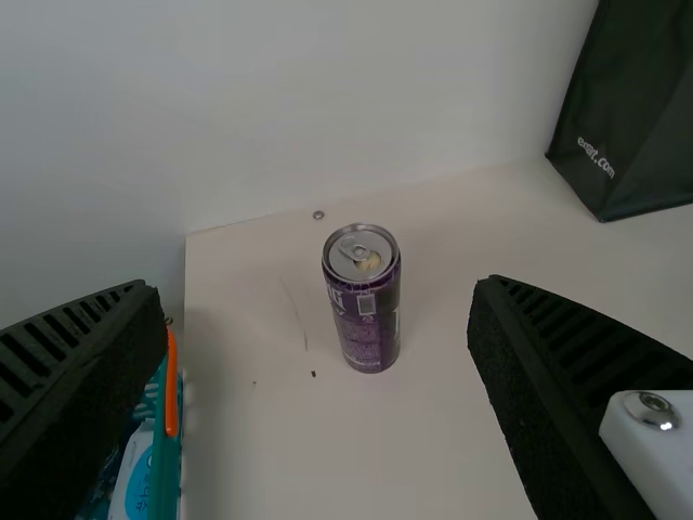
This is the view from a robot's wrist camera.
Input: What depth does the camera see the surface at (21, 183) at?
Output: Around 16.8 in
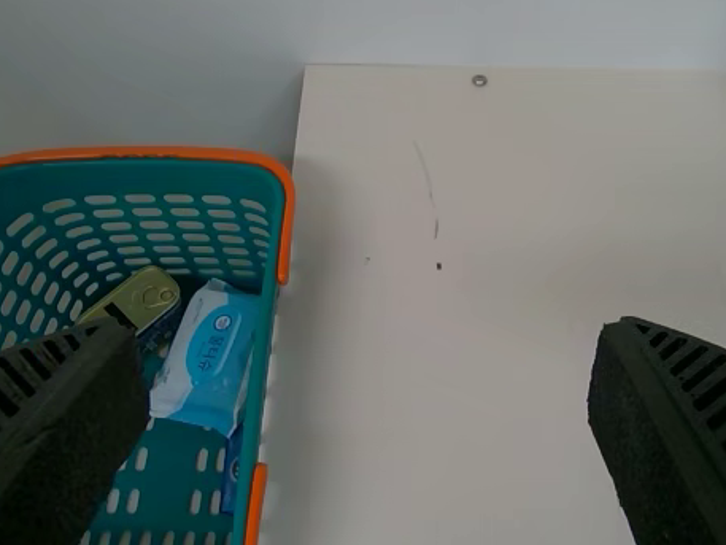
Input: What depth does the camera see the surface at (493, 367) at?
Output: Around 18.0 in
